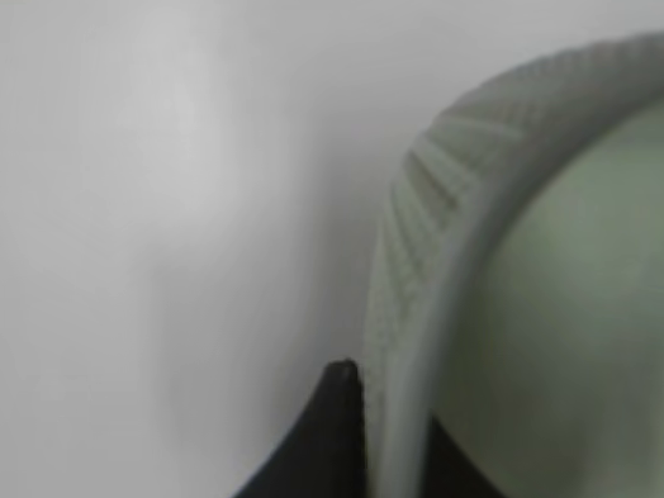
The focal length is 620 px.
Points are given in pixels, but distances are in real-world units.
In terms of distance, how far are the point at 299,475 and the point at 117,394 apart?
0.489ft

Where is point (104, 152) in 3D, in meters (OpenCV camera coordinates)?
(-0.070, -0.030, 0.195)

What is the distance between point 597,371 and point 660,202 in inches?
2.04

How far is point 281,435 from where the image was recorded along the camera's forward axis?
218 mm

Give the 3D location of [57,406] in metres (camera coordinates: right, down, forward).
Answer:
(-0.090, 0.052, 0.211)

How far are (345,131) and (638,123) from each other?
0.085 m

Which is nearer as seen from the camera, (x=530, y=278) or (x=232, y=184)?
(x=530, y=278)

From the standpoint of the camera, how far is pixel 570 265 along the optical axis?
17.4 cm

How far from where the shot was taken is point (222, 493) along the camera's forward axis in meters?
0.221

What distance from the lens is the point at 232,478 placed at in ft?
0.723

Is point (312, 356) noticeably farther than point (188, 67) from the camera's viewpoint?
Yes

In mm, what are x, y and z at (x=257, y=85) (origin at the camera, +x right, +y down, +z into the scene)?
(-23, -51, 194)

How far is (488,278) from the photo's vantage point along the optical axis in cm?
17.3

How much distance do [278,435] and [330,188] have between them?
0.290 ft

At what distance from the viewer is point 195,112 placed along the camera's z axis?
0.637 ft

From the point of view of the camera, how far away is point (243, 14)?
0.189m

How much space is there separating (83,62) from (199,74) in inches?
1.33

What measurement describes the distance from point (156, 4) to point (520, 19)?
0.111m

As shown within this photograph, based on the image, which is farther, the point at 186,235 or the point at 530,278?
the point at 186,235

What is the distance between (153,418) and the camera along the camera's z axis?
0.214 metres

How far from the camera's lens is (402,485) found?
7.8 cm
